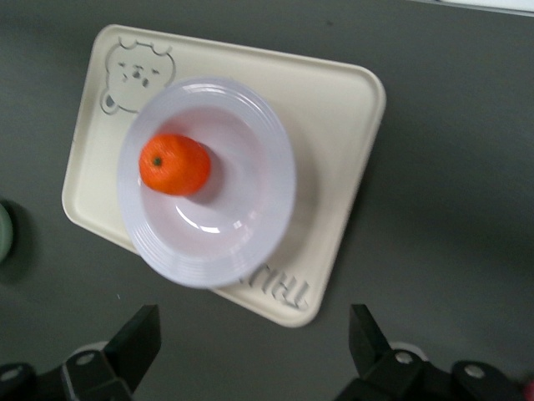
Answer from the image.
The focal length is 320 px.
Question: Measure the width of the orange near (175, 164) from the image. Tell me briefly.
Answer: 71 mm wide.

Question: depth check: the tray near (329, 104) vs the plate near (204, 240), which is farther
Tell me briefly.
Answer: The plate.

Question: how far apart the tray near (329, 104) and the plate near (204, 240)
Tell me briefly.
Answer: Around 204 mm.

